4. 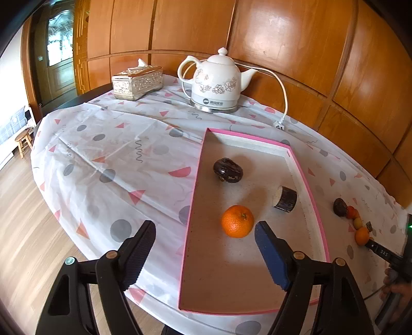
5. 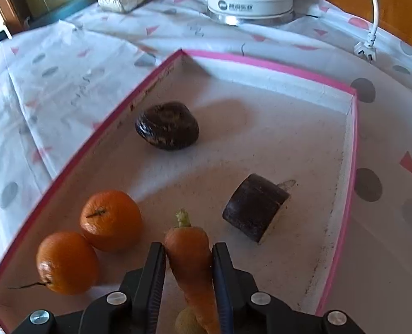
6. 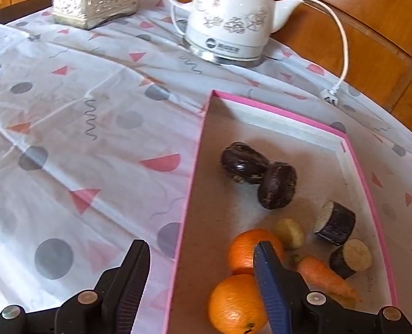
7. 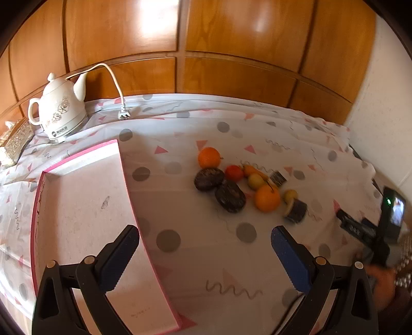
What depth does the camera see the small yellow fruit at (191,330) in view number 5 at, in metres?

It's about 0.109m away.

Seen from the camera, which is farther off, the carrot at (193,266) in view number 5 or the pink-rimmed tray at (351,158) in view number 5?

I'd go with the pink-rimmed tray.

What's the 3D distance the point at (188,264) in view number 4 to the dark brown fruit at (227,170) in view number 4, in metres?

~0.137m

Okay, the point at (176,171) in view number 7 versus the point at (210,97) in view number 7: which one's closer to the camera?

Looks like the point at (176,171) in view number 7.

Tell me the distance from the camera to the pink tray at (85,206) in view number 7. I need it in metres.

Estimated at 0.189m.

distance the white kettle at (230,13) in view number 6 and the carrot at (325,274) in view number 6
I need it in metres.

Straight line: 0.378m.

